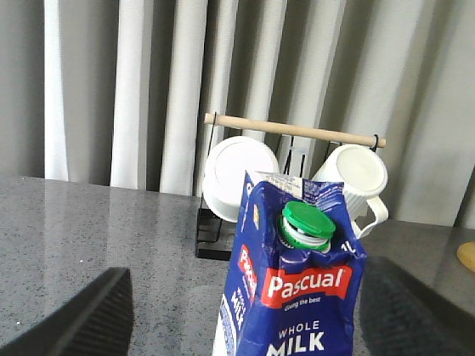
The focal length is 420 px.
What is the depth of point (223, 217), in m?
0.517
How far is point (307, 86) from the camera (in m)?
0.669
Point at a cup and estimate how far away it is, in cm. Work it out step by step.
Pixel: (352, 165)
Edges: (333, 151), (385, 219)
Apparent size = sqrt((385 - 333)**2 + (219 - 151)**2) = 86 px
Real size ~ 10.0 cm
Depth = focal length * real size / apparent size = 420 * 10.0 / 86 = 48.8 cm
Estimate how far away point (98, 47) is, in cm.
66.0
